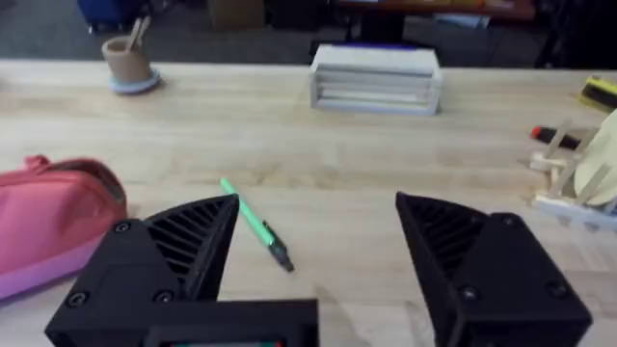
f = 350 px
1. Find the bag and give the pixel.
<53, 217>
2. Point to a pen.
<254, 225>
